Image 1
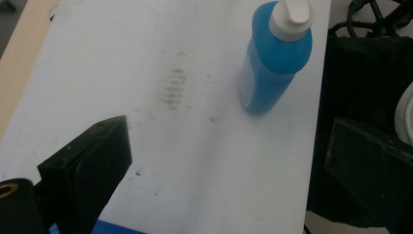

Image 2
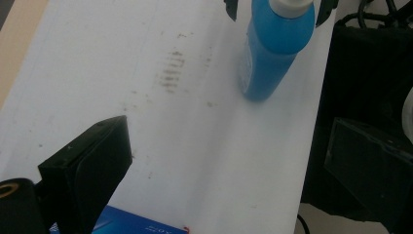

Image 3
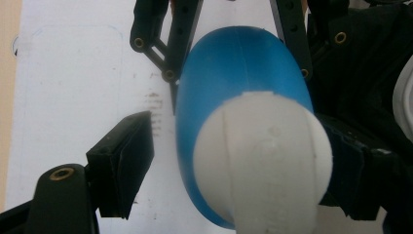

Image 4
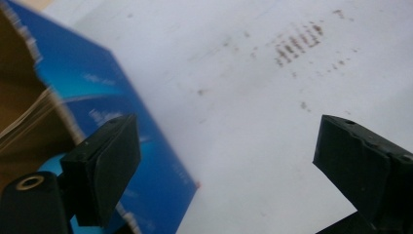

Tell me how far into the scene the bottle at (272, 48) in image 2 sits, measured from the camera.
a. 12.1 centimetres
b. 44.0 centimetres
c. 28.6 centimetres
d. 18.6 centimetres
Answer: d. 18.6 centimetres
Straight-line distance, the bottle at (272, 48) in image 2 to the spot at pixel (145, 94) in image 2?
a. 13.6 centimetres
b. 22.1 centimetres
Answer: b. 22.1 centimetres
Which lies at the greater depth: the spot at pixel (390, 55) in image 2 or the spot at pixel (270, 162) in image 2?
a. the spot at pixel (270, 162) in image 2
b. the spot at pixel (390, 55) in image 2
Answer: b. the spot at pixel (390, 55) in image 2
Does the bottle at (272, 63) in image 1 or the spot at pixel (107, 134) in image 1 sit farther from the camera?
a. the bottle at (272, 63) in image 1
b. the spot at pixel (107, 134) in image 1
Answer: a. the bottle at (272, 63) in image 1
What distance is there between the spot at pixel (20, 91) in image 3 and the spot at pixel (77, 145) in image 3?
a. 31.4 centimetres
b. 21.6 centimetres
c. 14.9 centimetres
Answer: c. 14.9 centimetres
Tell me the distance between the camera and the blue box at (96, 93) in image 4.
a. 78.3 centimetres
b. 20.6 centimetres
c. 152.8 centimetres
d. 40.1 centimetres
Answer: b. 20.6 centimetres
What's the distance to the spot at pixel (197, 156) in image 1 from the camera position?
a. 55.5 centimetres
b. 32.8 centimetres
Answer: b. 32.8 centimetres
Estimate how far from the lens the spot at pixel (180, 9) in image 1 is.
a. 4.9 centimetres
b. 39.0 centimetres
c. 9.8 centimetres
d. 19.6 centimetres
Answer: b. 39.0 centimetres
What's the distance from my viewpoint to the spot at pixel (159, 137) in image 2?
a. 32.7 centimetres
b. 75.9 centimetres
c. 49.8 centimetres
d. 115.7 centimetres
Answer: a. 32.7 centimetres
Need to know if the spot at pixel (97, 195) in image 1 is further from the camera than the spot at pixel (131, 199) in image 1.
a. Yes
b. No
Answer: b. No
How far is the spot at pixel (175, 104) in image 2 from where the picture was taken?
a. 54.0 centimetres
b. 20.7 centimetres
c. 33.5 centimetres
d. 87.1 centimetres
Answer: c. 33.5 centimetres
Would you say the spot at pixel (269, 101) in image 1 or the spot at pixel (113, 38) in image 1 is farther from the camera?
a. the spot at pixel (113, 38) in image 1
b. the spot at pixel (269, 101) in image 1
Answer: a. the spot at pixel (113, 38) in image 1
